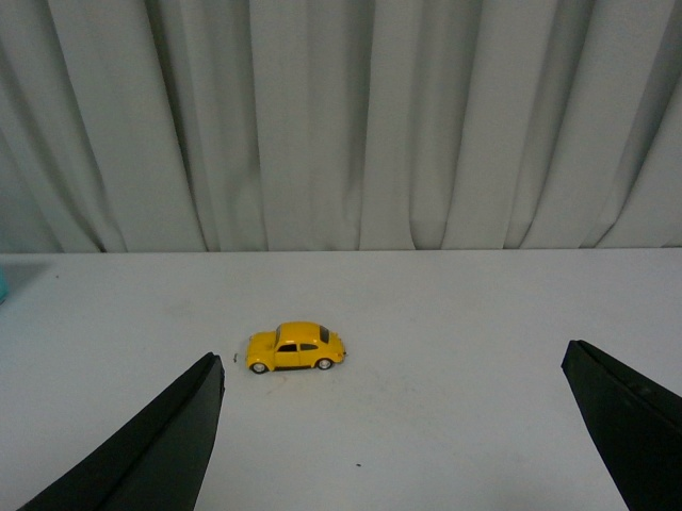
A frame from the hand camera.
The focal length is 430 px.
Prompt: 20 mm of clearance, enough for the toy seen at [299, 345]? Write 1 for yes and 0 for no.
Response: 0

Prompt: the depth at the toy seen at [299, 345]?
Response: approx. 402 mm

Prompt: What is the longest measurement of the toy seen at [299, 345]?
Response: approx. 92 mm

